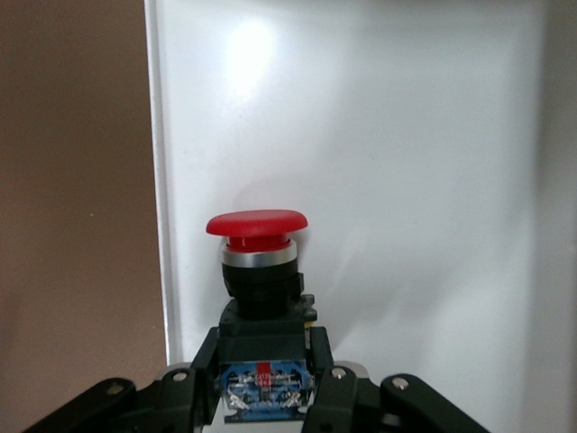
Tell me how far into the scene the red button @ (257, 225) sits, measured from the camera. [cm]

About 13.3 centimetres

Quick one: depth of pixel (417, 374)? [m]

About 0.184 metres

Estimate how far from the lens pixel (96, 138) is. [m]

About 0.301 metres

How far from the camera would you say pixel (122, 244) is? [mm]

About 314 millimetres

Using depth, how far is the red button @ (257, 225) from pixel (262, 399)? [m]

About 0.066 metres

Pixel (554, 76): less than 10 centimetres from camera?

No

